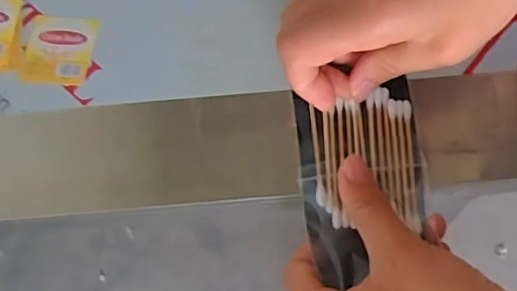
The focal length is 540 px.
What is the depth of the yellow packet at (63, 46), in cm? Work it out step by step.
Edges: (25, 46), (93, 55)
True size ≈ 3.9 cm
Size in pixels = √((93 - 25)² + (55 - 46)²) = 69 px
Depth = focal length · true size / size in pixels = 540 · 3.9 / 69 = 30.5 cm
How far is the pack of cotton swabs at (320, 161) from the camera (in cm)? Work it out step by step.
Edges: (298, 95), (329, 288)
True size ≈ 9.8 cm
Size in pixels = √((329 - 298)² + (288 - 95)²) = 195 px
Depth = focal length · true size / size in pixels = 540 · 9.8 / 195 = 27.1 cm
